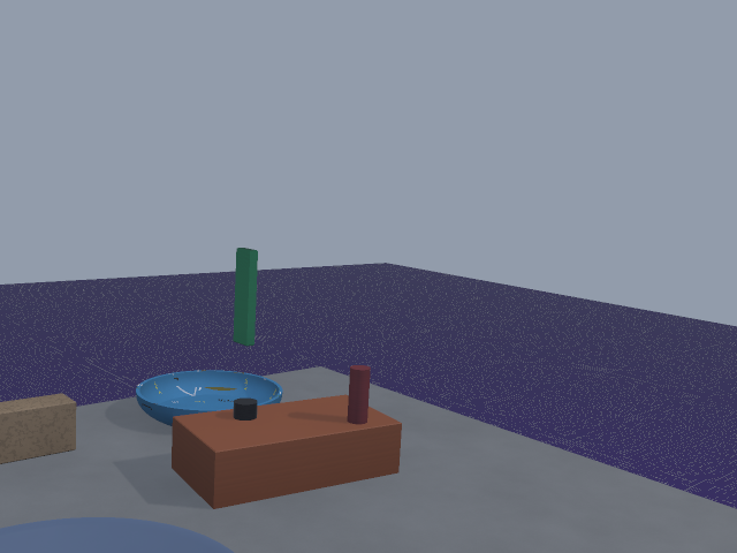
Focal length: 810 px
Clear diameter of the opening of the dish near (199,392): 10.0 centimetres
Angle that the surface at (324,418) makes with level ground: 0 deg
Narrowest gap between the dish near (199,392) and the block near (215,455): 3.6 centimetres
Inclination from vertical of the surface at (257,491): 0 deg
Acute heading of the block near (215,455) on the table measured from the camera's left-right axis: 33 deg
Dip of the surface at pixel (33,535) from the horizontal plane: 20 deg
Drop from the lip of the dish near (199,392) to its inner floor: 1.6 centimetres
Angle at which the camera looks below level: 8 deg
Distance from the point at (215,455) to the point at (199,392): 20.9 centimetres
